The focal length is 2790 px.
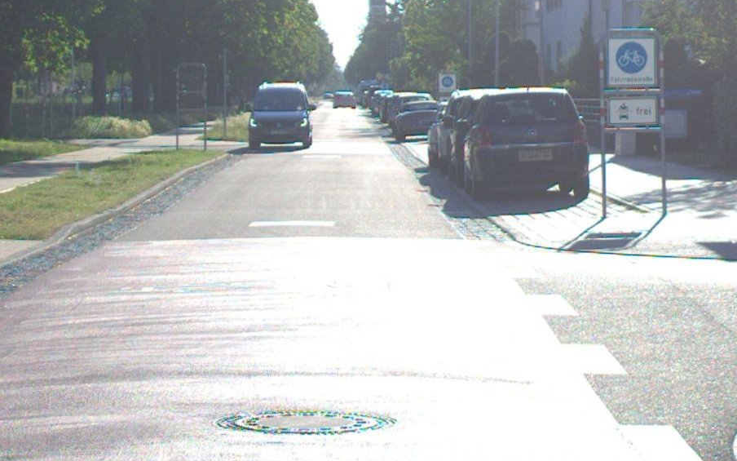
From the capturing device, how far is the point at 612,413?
13.9 m

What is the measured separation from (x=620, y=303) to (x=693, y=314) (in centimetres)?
73

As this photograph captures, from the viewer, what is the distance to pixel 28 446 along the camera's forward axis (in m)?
12.7

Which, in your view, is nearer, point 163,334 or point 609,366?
point 609,366

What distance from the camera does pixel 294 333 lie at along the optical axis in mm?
17481

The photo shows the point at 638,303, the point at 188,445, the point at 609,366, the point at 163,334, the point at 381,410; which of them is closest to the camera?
the point at 188,445

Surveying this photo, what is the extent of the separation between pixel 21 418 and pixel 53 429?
62 cm

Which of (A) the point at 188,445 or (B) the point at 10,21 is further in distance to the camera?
(B) the point at 10,21

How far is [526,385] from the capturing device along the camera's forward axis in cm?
1511

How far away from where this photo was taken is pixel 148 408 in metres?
13.9

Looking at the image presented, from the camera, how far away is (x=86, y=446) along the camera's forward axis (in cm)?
1265

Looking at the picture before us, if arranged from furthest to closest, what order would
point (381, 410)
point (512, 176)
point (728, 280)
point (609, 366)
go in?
point (512, 176)
point (728, 280)
point (609, 366)
point (381, 410)

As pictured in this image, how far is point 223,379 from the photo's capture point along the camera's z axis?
15035 millimetres

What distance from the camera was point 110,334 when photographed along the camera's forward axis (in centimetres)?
1777

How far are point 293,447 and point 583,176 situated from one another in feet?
93.8

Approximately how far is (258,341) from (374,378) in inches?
75.2

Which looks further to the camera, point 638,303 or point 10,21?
point 10,21

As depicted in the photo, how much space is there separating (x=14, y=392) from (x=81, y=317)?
14.1ft

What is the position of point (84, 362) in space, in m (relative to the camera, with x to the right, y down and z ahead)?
(-1.63, 0.75, 16.15)

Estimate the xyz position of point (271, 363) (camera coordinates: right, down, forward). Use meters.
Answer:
(-0.55, 0.75, 15.92)

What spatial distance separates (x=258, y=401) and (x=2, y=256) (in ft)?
41.8

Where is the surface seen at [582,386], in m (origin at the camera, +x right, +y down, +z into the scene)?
(1.15, 0.83, 15.09)

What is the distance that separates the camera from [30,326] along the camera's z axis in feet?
60.3
